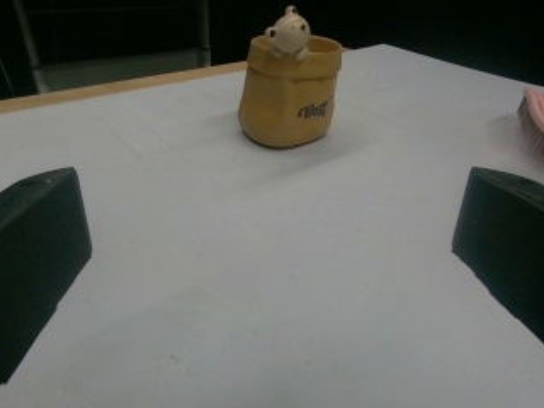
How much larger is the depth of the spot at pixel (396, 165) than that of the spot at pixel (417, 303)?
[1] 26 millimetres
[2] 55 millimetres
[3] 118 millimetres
3
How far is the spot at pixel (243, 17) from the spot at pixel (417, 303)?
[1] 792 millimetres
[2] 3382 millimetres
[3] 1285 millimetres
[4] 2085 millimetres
4
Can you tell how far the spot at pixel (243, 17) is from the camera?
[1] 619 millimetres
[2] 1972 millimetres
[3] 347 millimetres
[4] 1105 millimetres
2
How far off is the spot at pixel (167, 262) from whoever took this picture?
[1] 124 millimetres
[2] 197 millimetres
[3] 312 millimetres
2
